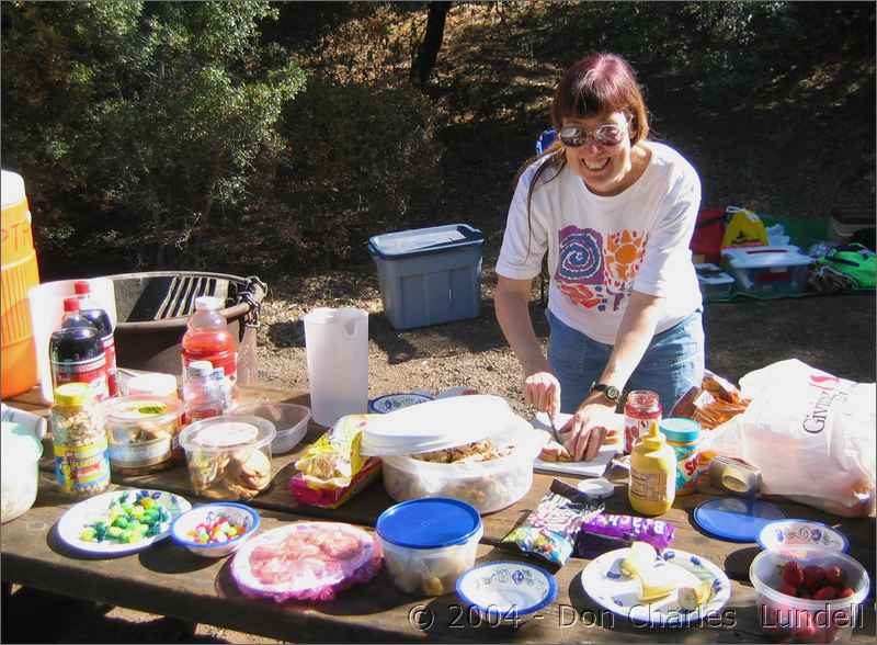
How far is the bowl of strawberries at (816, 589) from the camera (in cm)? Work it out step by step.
Opposite edges: (750, 581), (870, 581)
Real span ≈ 20.8 cm
Span in the image = 870 - 750 = 120 px
Focal length ≈ 870 px
Distance from the camera = focal length * real span / span in the image = 870 * 20.8 / 120 = 150.8 cm
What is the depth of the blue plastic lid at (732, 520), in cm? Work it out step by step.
Opposite edges: (693, 509), (783, 518)
Real span ≈ 18.9 cm
Span in the image = sqrt((783 - 693)^2 + (518 - 509)^2) = 90 px
Distance from the camera = focal length * real span / span in the image = 870 * 18.9 / 90 = 182.7 cm
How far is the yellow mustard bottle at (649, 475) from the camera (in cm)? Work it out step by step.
Opposite edges: (654, 422), (650, 516)
Real span ≈ 19.6 cm
Span in the image = sqrt((654 - 650)^2 + (516 - 422)^2) = 94 px
Distance from the camera = focal length * real span / span in the image = 870 * 19.6 / 94 = 181.4 cm
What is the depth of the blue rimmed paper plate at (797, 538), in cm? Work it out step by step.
Opposite edges: (757, 536), (848, 540)
Real span ≈ 17.8 cm
Span in the image = sqrt((848 - 757)^2 + (540 - 536)^2) = 91 px
Distance from the camera = focal length * real span / span in the image = 870 * 17.8 / 91 = 170.2 cm
